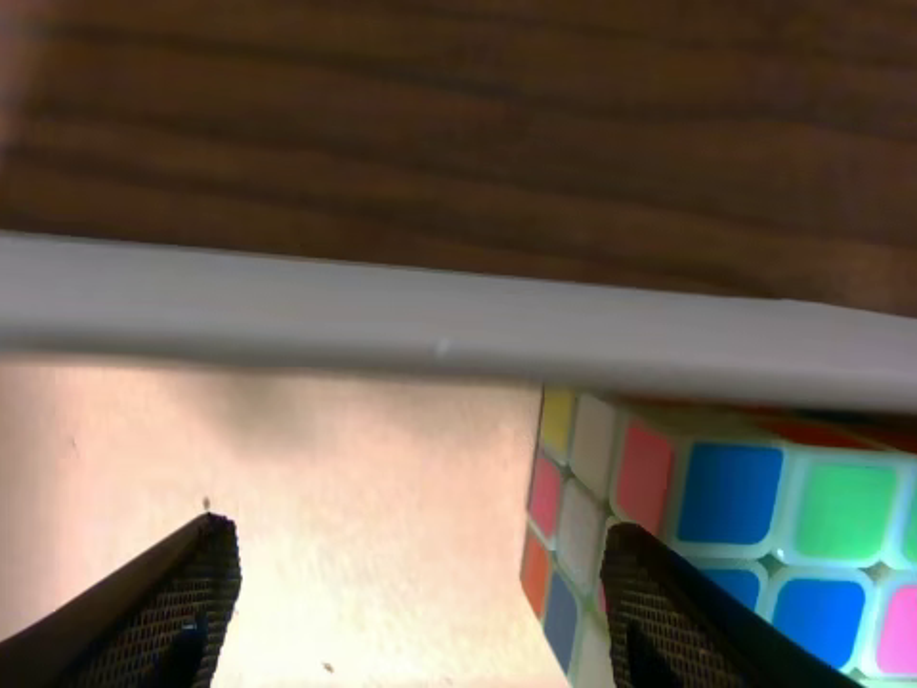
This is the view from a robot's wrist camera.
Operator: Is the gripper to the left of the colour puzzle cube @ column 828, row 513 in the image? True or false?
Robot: true
